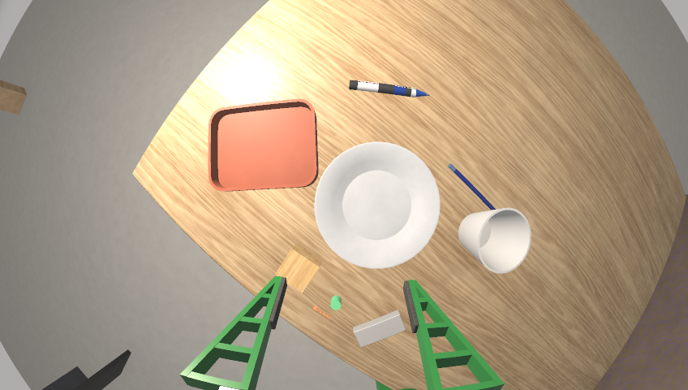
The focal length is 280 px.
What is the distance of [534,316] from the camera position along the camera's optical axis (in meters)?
0.427

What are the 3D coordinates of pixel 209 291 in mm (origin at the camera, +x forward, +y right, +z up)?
(1279, -687, -492)

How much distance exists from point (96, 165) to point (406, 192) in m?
1.850

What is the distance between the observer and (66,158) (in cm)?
127.3

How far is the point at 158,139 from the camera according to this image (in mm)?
425

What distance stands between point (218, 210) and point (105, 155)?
5.017 ft

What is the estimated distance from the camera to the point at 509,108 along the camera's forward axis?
424 millimetres

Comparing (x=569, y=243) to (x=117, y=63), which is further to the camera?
(x=117, y=63)

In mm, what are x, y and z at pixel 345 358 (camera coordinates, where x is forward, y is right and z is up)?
(428, 2, -279)

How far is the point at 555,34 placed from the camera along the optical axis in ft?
1.384

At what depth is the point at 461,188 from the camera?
1.394 ft

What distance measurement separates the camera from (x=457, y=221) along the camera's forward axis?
1.396 ft

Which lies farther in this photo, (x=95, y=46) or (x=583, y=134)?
(x=95, y=46)

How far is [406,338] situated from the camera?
1.402 feet

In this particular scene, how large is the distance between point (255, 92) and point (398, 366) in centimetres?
52.6

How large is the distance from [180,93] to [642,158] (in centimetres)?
189.3
